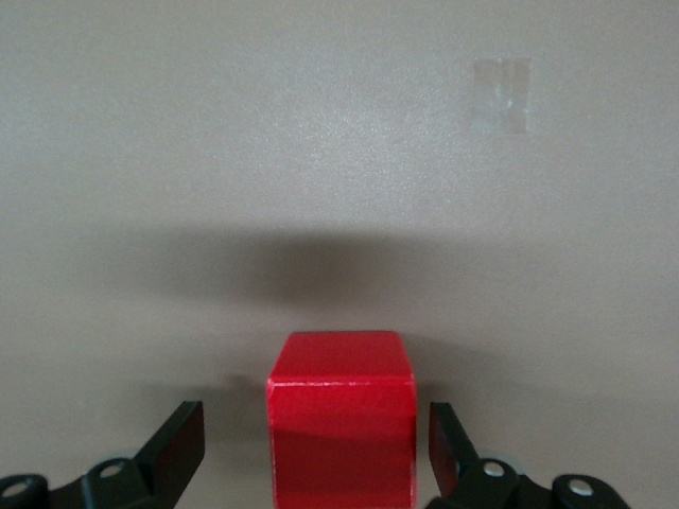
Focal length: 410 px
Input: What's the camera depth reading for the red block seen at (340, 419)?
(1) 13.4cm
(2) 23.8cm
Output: 1
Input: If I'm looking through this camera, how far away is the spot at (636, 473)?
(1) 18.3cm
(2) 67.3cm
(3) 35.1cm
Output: 1
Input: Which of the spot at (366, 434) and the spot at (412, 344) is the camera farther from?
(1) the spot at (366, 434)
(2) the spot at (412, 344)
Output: 2
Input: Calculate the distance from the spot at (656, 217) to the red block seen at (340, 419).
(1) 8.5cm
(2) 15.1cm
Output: 2
